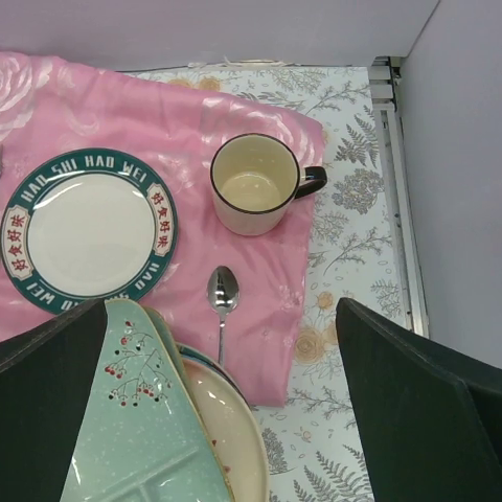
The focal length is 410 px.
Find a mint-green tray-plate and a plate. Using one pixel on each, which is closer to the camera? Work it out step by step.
Mint-green tray-plate: at (142, 450), depth ≈ 34.6 cm
Plate: at (89, 222), depth ≈ 47.7 cm
Comparison: 34.6 < 47.7
Closer to the camera: mint-green tray-plate
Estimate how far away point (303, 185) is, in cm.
43.1
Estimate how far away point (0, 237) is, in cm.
45.5
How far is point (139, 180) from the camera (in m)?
0.484
